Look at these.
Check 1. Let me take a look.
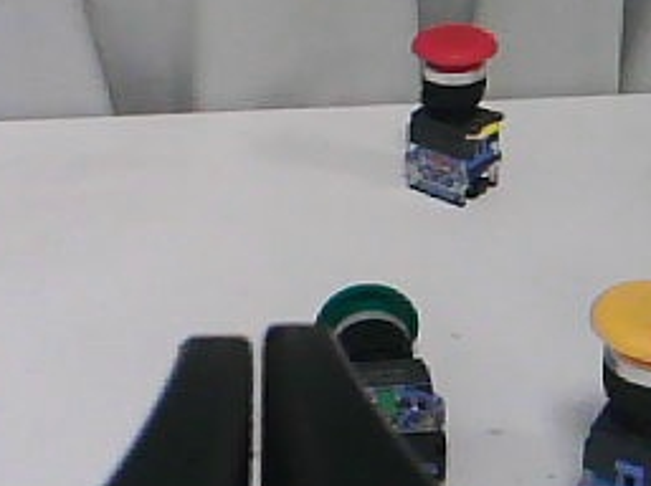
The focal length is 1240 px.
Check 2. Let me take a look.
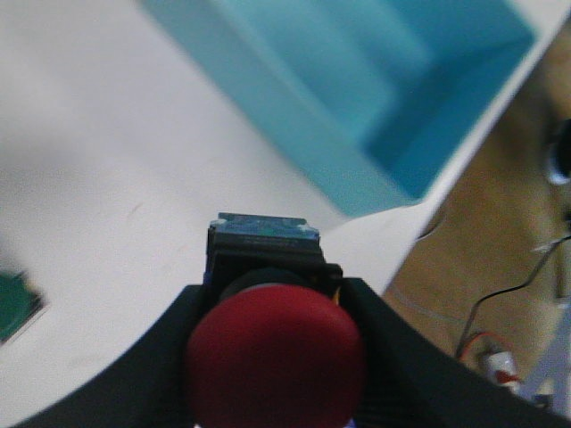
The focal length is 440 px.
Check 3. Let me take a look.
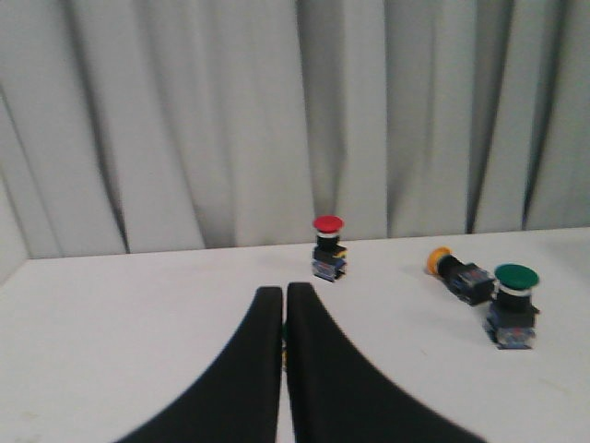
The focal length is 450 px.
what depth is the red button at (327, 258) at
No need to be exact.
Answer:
Approximately 22 inches
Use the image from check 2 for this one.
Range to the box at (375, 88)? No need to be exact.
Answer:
Approximately 19 inches
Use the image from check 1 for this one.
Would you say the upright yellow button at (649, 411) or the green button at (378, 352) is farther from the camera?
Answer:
The green button
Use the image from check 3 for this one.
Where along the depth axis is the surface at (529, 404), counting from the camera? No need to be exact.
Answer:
Approximately 15 inches
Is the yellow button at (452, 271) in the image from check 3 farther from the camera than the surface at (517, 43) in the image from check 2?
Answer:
Yes
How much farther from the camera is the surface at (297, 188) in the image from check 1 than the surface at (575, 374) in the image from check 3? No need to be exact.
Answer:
8 inches
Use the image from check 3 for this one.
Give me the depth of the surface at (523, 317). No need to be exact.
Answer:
Approximately 17 inches
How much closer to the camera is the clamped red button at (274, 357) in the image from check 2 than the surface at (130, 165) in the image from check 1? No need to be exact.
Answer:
21 inches
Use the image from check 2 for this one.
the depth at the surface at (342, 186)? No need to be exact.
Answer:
Approximately 15 inches
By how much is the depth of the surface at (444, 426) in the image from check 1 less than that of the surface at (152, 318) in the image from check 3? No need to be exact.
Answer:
5 inches
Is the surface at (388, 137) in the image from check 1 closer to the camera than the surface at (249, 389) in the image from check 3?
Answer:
No
